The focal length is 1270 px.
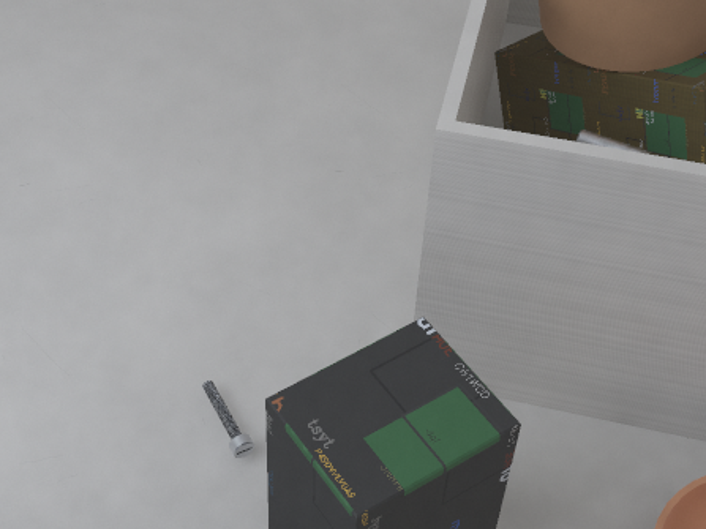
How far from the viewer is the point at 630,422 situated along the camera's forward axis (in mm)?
626

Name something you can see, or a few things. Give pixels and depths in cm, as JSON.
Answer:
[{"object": "box", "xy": [386, 483], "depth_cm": 45.6}, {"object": "bolt", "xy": [239, 439], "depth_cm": 60.0}]

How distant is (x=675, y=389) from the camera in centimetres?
60.0

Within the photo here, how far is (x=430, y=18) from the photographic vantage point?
83.4 cm

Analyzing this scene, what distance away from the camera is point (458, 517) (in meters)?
0.501

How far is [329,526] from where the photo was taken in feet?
1.566

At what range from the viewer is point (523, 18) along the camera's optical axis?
823 millimetres

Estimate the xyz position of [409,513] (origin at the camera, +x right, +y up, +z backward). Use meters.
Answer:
(0.021, -0.092, -0.471)

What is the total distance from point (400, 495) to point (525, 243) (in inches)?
5.68

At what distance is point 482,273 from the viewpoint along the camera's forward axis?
57.1cm

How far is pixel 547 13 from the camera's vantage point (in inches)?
25.03

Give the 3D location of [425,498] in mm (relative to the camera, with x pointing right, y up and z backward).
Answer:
(27, -86, -470)
